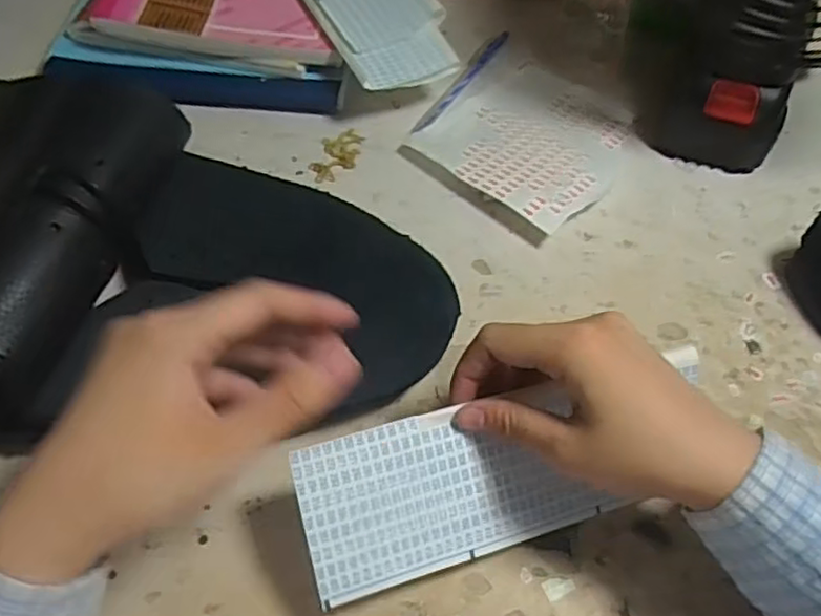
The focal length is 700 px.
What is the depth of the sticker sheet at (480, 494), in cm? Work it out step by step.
Edges: (320, 610), (630, 502)
Physical span across the line of sight ≈ 15.5 cm
Span in pixels = sqrt((630 - 320)^2 + (610 - 502)^2) = 328 px
Depth = focal length * physical span / span in pixels = 700 * 15.5 / 328 = 33.1 cm
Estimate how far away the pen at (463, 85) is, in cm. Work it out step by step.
Edges: (506, 31), (421, 130)
Physical span across the line of sight ≈ 9.7 cm
Span in pixels = sqrt((506 - 421)^2 + (130 - 31)^2) = 130 px
Depth = focal length * physical span / span in pixels = 700 * 9.7 / 130 = 52.2 cm
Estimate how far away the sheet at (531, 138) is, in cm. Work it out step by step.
Edges: (441, 98), (601, 198)
Physical span across the line of sight ≈ 13.3 cm
Span in pixels = sqrt((601 - 441)^2 + (198 - 98)^2) = 189 px
Depth = focal length * physical span / span in pixels = 700 * 13.3 / 189 = 49.3 cm
